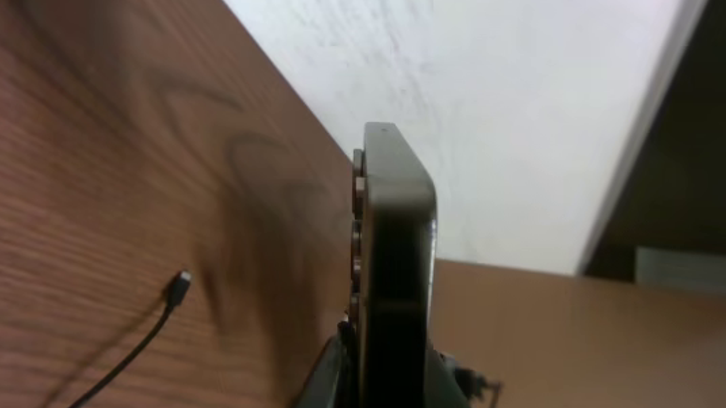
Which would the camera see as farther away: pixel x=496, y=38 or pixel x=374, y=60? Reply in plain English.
The farther one is pixel x=374, y=60.
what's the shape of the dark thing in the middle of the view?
it's a tall, narrow block with a slanted top.
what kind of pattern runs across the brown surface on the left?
woodgrain
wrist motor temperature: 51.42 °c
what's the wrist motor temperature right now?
51.42 °c
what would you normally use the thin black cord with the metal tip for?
it's normally used to connect devices for power or data.
